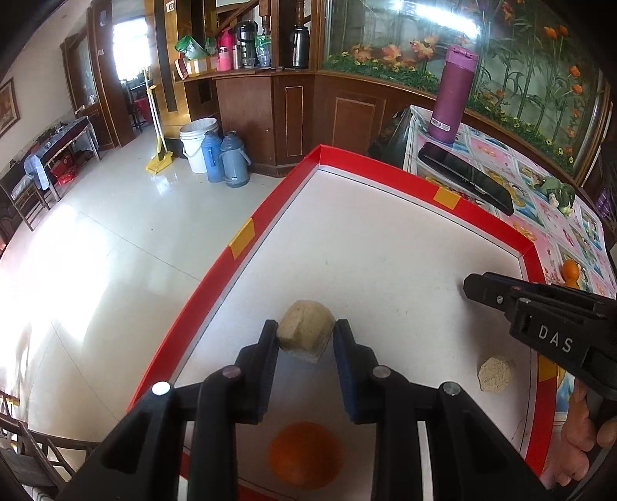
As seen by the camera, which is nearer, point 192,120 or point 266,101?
point 266,101

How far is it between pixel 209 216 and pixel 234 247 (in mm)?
1321

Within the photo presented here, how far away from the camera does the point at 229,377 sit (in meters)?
0.072

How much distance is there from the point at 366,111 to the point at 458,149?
960 millimetres

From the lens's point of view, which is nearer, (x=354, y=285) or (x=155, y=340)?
(x=354, y=285)

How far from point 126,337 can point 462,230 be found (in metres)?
1.249

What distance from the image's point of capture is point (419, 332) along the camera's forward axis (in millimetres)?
135

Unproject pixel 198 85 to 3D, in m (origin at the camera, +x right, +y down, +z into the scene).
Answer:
(-0.824, -1.397, 1.298)

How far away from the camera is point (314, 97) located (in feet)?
3.718

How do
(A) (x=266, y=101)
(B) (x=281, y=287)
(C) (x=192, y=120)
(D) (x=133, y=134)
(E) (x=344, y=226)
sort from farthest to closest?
(D) (x=133, y=134) > (C) (x=192, y=120) > (A) (x=266, y=101) > (E) (x=344, y=226) > (B) (x=281, y=287)

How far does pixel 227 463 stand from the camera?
0.131 feet

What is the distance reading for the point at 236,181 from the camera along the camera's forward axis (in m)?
1.439

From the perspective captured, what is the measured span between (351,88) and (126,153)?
2.636 m

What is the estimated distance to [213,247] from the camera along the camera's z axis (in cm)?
117.2

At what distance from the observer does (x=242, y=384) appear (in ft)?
0.239

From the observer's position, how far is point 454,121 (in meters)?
0.335

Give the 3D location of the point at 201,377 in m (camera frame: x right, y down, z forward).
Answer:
(-0.056, 0.061, 0.110)

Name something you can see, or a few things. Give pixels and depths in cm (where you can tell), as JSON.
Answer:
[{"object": "orange", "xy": [305, 454]}, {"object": "red-rimmed tray", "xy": [247, 235], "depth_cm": 14.2}, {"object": "beige peeled coconut", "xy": [305, 335], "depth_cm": 10.5}]
